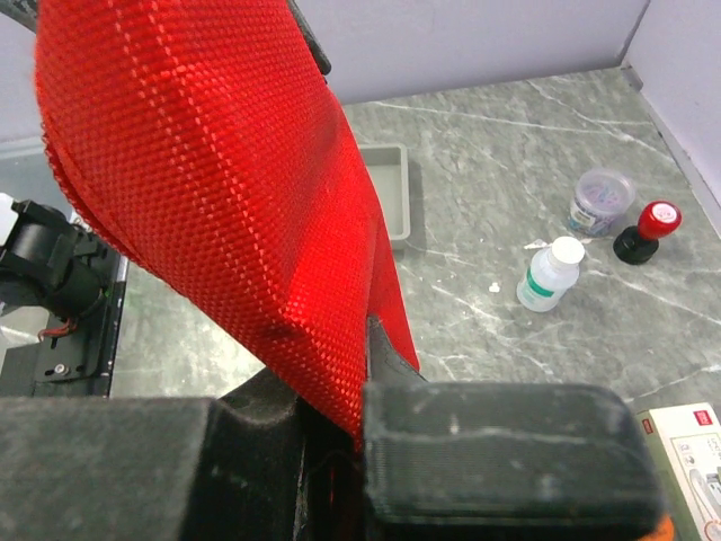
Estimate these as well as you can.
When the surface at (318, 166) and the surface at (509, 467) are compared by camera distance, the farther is the surface at (318, 166).
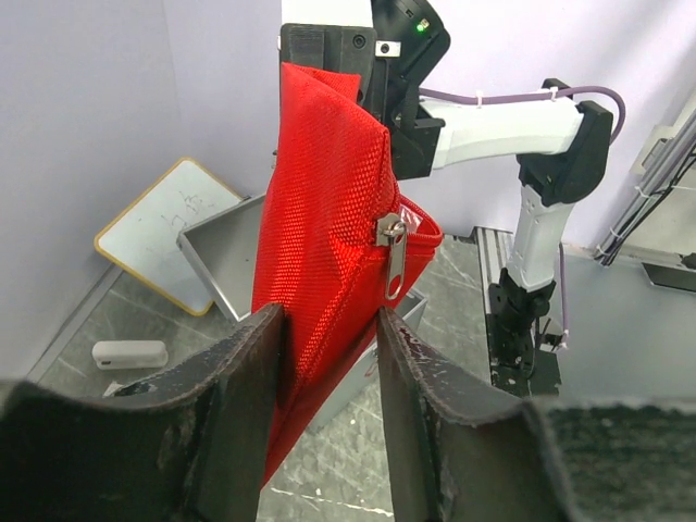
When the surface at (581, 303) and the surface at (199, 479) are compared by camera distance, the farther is the surface at (581, 303).
